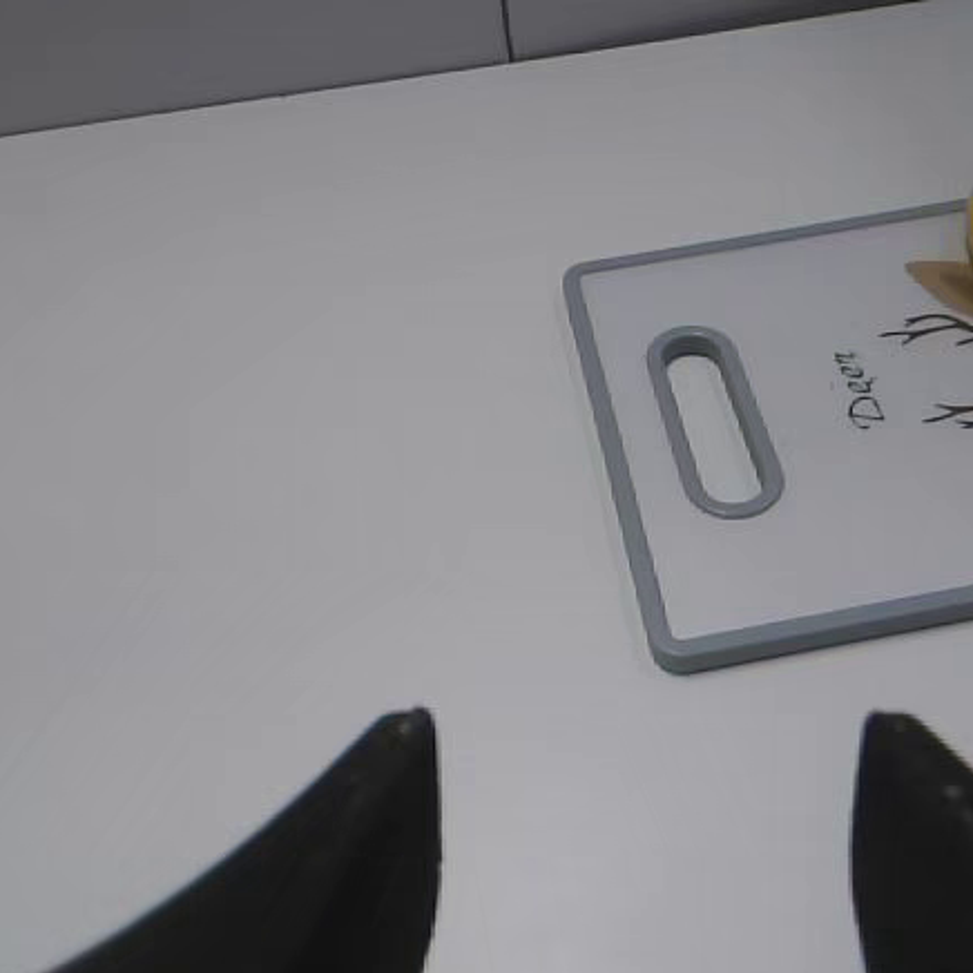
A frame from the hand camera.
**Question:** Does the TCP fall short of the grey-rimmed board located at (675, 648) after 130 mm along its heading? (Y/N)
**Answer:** Y.

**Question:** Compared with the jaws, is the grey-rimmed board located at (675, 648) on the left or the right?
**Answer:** My answer: right.

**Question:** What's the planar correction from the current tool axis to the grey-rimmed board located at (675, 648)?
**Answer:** Move the gripper 14 mm right and 110 mm down.

